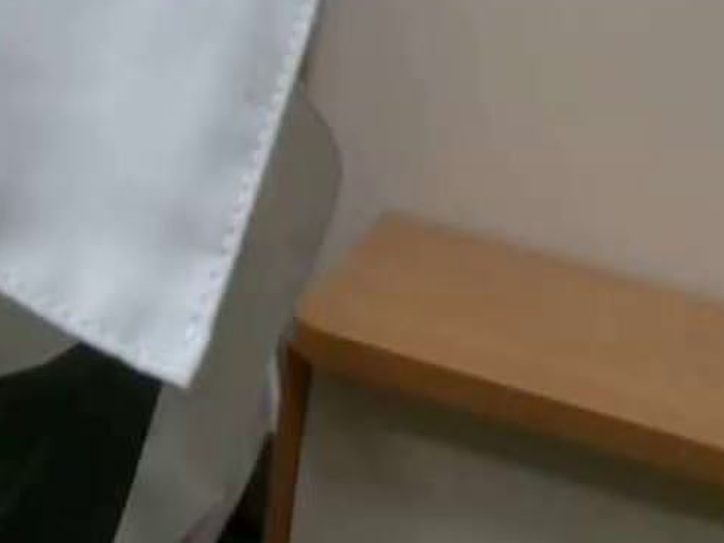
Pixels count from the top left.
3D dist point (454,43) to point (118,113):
59 cm
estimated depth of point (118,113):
8 cm
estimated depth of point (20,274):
7 cm
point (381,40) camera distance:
65 cm
